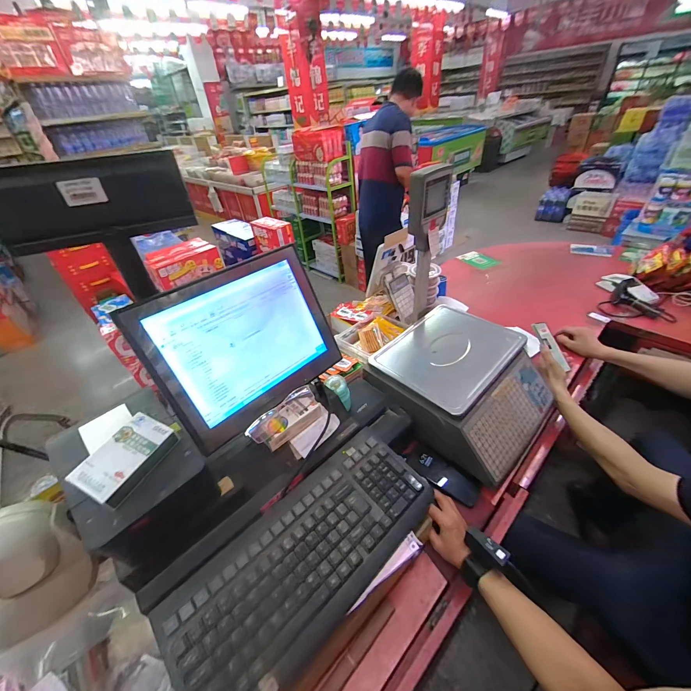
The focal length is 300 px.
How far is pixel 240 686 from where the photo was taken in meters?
0.33

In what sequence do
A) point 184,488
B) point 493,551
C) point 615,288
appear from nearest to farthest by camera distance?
point 184,488, point 493,551, point 615,288

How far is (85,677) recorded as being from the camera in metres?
0.42

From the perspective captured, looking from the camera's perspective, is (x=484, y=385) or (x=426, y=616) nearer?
(x=426, y=616)

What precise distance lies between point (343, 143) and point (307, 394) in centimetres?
260.0

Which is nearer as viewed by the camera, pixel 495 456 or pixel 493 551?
pixel 493 551

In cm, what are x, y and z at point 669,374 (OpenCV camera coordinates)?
(79.9, 7.2, 74.0)

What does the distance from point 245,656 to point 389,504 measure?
246mm

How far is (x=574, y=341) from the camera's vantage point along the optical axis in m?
0.94

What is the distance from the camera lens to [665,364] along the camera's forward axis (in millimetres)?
742

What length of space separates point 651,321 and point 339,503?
122.3 cm

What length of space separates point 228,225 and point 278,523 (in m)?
2.28

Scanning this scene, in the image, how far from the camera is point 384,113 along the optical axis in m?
1.60

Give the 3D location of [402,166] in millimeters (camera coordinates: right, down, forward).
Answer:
(326, -1020, 1712)

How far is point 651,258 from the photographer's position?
1.18 metres

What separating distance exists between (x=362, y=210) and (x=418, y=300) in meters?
1.33

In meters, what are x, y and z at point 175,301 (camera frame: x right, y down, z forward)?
(-0.244, -0.063, 0.431)

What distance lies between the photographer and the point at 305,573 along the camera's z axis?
399mm

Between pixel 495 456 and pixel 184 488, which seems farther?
pixel 495 456

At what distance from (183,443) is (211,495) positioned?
0.389 feet

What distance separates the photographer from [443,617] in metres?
0.52

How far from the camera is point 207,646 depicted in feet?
1.15

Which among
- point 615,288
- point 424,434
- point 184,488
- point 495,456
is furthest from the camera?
point 615,288
